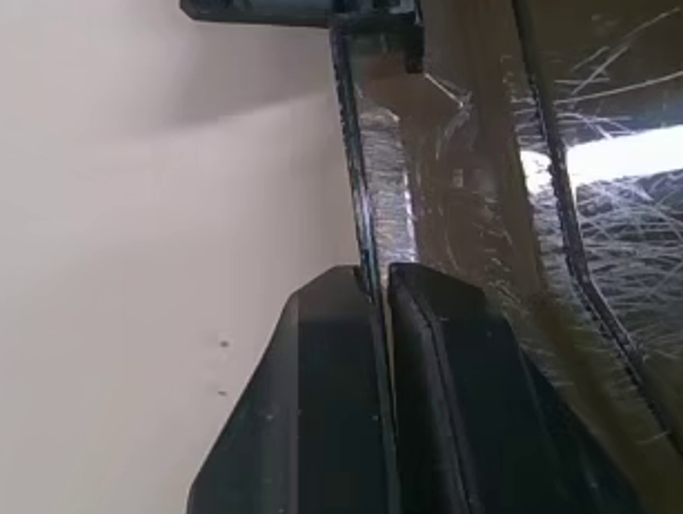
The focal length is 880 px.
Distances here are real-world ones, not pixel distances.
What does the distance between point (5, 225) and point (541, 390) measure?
0.267 ft

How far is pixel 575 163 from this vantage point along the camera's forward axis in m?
0.107

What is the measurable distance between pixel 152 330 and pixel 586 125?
6.0cm

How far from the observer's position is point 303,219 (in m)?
0.115

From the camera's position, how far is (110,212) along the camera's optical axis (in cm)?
12.0

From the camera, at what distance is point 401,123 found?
0.112 metres

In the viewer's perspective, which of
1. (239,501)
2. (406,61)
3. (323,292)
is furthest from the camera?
(406,61)

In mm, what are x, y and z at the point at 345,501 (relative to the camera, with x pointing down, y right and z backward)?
(17, 0, -63)

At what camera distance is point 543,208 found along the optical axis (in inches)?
4.17

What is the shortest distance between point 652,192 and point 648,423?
0.027 metres

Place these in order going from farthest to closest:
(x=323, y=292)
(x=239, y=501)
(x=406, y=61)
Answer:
(x=406, y=61), (x=323, y=292), (x=239, y=501)

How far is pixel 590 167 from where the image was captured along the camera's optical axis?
106mm

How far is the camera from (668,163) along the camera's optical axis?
0.345 ft

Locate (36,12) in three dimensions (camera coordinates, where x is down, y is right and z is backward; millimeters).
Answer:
(-38, -47, -132)

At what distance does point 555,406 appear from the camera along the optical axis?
0.242 ft

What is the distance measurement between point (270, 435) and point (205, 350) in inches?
1.76

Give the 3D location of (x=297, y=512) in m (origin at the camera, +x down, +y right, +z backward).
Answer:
(0.018, -0.003, -0.063)

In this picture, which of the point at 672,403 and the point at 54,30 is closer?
the point at 672,403

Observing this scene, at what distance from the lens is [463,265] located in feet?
0.348

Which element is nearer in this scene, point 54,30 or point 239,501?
point 239,501

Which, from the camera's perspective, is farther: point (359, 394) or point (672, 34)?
point (672, 34)

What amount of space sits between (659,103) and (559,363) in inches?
1.34
